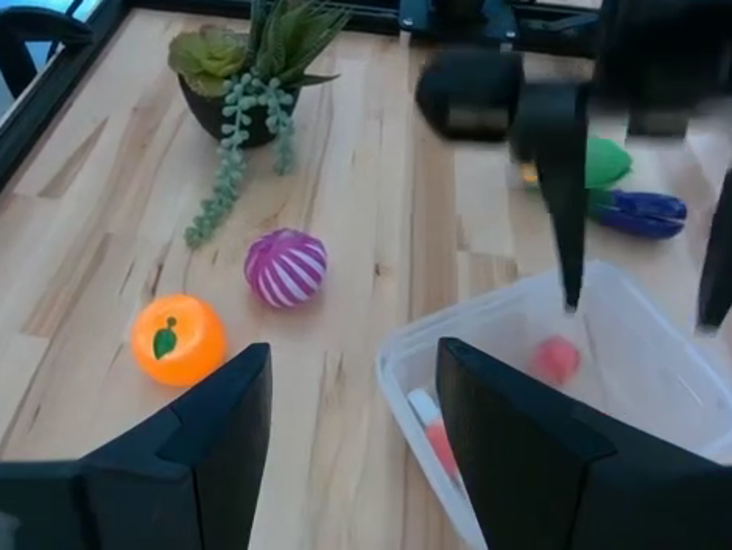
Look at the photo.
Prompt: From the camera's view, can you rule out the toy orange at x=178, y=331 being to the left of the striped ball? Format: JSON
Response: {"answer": "no"}

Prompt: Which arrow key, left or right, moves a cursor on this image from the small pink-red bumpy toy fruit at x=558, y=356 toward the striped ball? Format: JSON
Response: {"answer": "left"}

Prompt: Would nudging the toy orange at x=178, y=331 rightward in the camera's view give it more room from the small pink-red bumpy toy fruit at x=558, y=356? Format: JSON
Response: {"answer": "no"}

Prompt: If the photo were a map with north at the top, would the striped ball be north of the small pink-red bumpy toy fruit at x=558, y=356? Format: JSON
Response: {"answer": "yes"}

